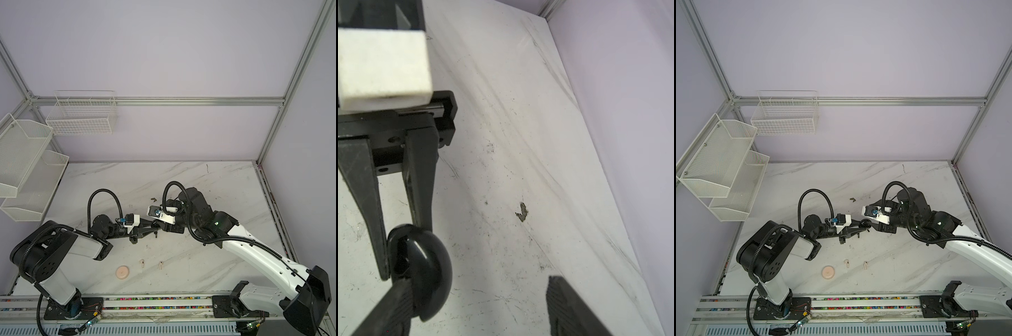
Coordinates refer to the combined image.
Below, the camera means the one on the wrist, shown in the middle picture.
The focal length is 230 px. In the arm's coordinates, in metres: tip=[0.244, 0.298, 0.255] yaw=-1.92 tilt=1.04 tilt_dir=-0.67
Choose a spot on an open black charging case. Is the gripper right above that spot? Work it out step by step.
Open black charging case: at (427, 271)
Spot straight below the gripper: (443, 291)
Gap right in the image ≈ -0.009 m
Gap up in the image ≈ 0.008 m
Image right, in the arm's axes = (cos(yaw), sin(yaw)) = (cos(-1.92), sin(-1.92)) = (-0.342, -0.940)
Image up, in the arm's axes = (-sin(yaw), cos(yaw)) = (0.940, -0.342)
Move = gap right × image right + gap up × image up = -0.009 × (-0.342, -0.940) + 0.008 × (0.940, -0.342) = (0.011, 0.006) m
New position = tip + move = (0.244, 0.298) + (0.011, 0.006) = (0.255, 0.304) m
Length of the move = √(0.011² + 0.006²) = 0.013 m
Lined up (within 0.02 m)? 0.013 < 0.02, so yes
